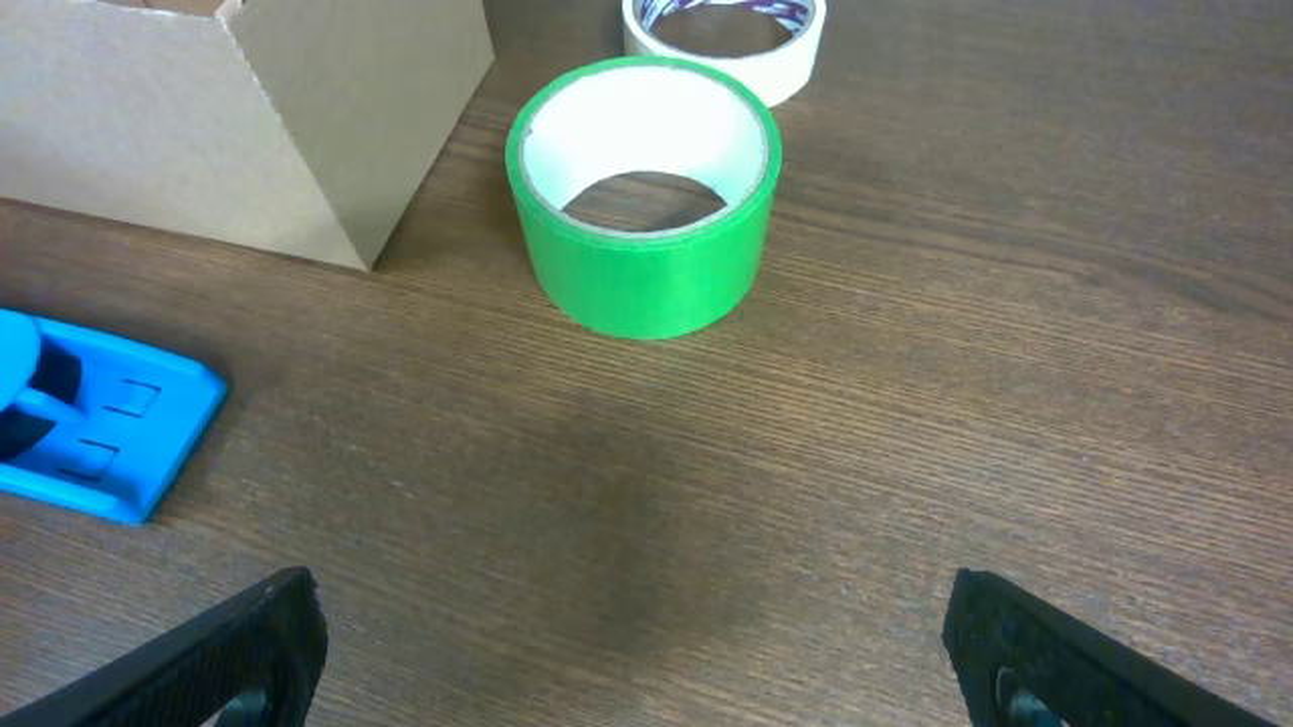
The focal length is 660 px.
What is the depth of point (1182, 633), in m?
0.184
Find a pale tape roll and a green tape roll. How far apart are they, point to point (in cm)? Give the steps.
Pale tape roll: at (774, 71), depth ~ 28.1 cm
Green tape roll: at (639, 114), depth ~ 24.9 cm
Offset across the image ~ 6.5 cm
Depth offset = 28.1 - 24.9 = 3.2 cm
Total distance = sqrt(offset across the image**2 + depth offset**2) = sqrt(6.5**2 + 3.2**2) = 7.2 cm
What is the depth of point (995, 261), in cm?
25.0
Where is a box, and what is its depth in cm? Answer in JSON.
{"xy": [239, 122], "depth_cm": 19.7}
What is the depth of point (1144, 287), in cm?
24.3
